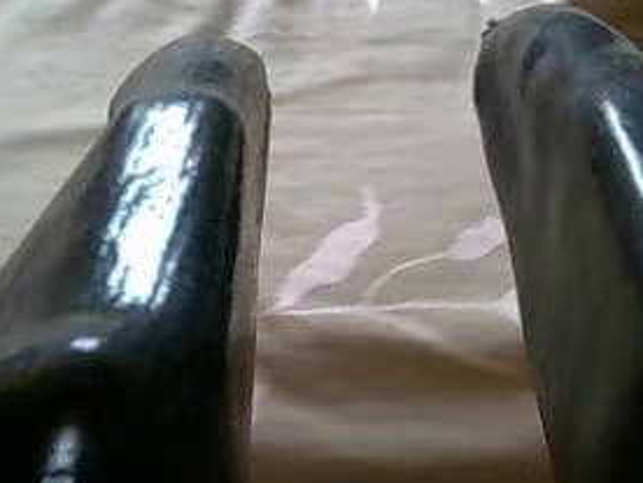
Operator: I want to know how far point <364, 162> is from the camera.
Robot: 16.8 in
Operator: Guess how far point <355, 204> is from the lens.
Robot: 16.3 in
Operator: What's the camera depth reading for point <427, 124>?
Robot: 17.1 in
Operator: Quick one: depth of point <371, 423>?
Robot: 15.1 in
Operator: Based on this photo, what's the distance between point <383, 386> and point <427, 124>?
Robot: 5.0 in
